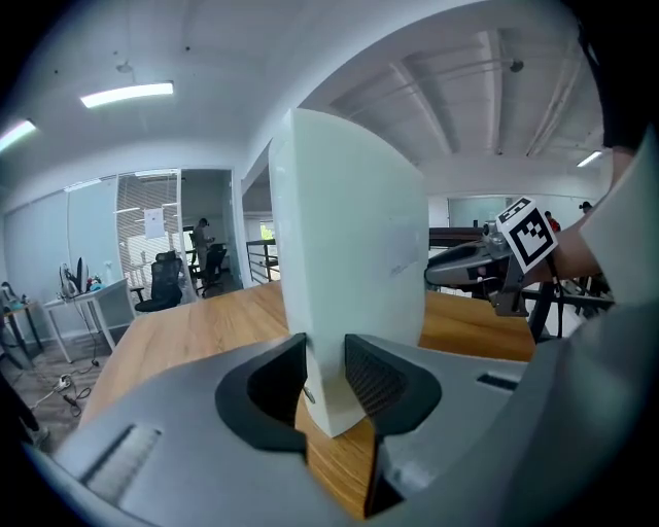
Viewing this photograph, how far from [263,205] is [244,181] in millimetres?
2923

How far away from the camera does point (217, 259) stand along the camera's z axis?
8.968 ft

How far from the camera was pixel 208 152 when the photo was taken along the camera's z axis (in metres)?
1.936

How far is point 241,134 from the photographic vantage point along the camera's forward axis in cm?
220.7

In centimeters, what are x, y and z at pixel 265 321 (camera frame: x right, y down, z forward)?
(-17.9, 18.1, 42.2)

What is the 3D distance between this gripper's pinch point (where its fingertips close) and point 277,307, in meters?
0.451

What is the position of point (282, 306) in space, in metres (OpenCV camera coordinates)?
(-0.151, 0.160, 0.516)

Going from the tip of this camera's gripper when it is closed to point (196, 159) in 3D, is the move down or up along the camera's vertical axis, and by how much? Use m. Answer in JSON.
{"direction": "up", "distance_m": 1.729}

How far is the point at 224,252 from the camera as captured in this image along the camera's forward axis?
2.845 meters

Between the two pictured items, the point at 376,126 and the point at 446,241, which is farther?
the point at 376,126

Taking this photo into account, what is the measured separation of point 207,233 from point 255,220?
179.6cm

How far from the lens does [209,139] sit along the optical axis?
188.6 cm

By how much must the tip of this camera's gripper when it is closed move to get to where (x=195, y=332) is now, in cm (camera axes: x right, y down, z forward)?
(-38.8, 15.9, 23.7)

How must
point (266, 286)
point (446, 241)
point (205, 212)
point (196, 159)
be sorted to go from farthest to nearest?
1. point (205, 212)
2. point (196, 159)
3. point (266, 286)
4. point (446, 241)

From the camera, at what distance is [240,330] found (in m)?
0.374

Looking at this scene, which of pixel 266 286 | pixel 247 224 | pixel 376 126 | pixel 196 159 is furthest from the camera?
pixel 247 224

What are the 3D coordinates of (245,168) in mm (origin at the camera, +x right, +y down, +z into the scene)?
(-1419, -1628, 2324)

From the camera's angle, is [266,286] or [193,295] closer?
[266,286]

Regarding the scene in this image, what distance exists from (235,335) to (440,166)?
650.1 centimetres

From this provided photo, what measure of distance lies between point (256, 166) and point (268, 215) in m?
3.674

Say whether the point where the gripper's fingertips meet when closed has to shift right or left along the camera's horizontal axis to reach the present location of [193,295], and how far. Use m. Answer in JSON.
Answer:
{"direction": "left", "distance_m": 2.245}

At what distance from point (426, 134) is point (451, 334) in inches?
195.46

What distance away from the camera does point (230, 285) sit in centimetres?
327.1

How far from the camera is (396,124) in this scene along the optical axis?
106.83 inches

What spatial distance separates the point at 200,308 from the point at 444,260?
2.529 feet

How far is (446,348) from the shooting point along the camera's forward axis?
248mm

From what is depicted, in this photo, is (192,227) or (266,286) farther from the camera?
(192,227)
